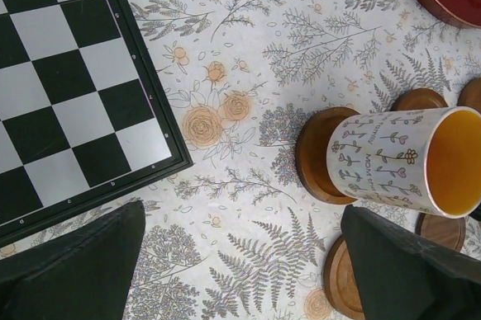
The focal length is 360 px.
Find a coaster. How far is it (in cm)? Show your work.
Location: (341, 292)
Edge pixels: (330, 248), (347, 317)
Size in the image = sqrt((347 - 330)**2 + (317 - 248)**2) = 71 px
Physical size ~ 8.1 cm
Depth = focal length * physical size / size in the image = 360 * 8.1 / 71 = 41.1 cm
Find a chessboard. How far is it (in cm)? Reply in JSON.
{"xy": [40, 133], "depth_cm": 26.9}
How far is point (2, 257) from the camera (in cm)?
28.0
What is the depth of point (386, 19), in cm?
43.4
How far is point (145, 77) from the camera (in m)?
0.301
